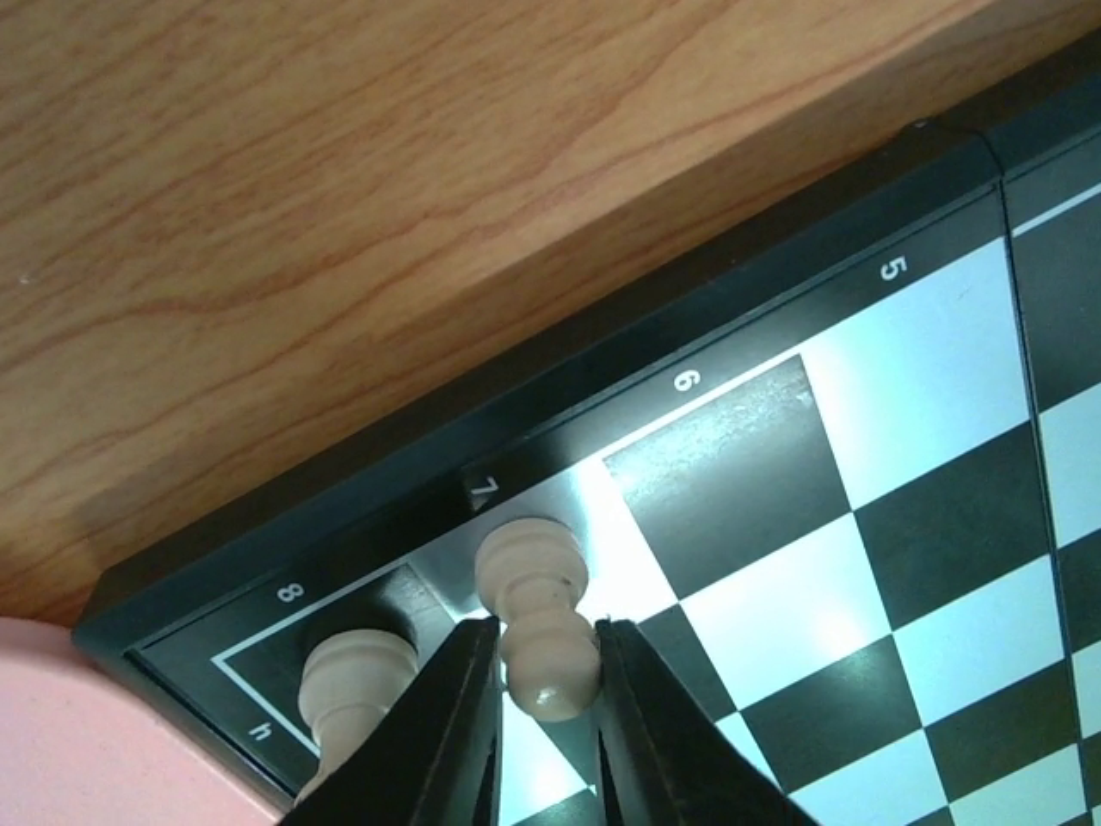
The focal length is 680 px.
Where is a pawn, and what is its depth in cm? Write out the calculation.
Position in the image: (528, 567)
Edges: (514, 521), (575, 717)
Span in the image = sqrt((575 - 514)^2 + (717 - 521)^2) = 205 px
True span: about 2.8 cm
Distance = focal length * true span / span in the image = 680 * 2.8 / 205 = 9.3 cm
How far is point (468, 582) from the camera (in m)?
0.10
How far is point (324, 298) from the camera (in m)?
0.10
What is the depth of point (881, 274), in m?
0.09
